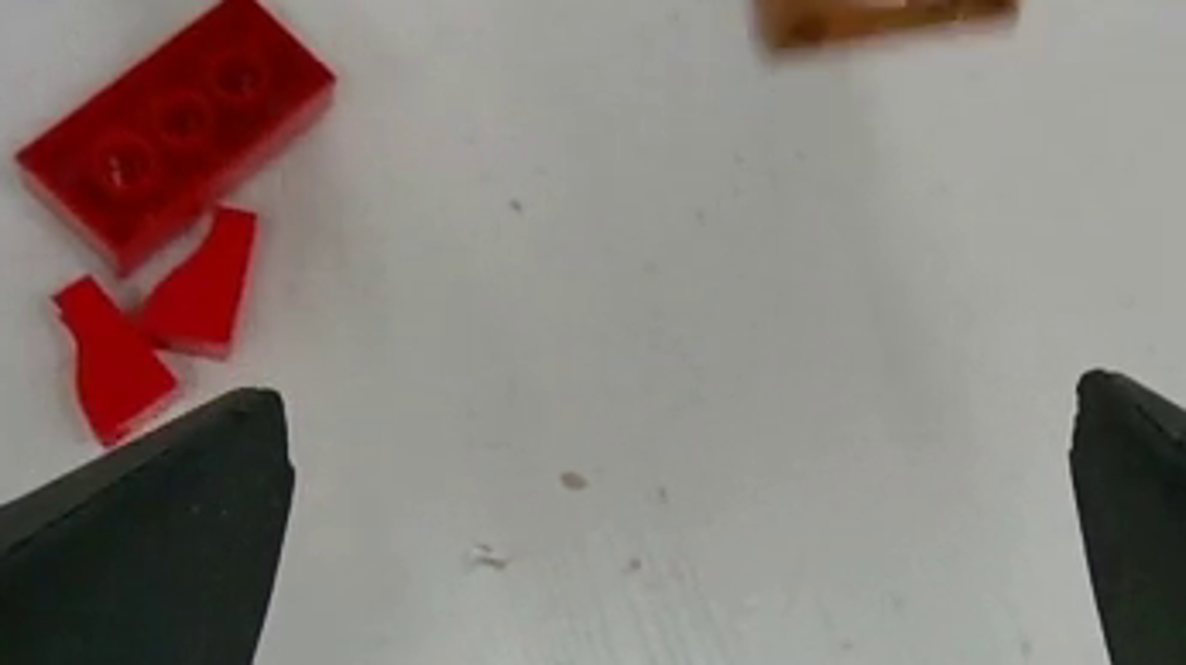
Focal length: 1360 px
**Question:** Is the red lego brick @ x=197, y=114 too wide for the jaws at an opening of 0.02 m? (yes/no)
**Answer:** yes

**Question:** Determine whether the red lego brick @ x=197, y=114 must move left or right to become horizontally centred in the image.
**Answer:** right

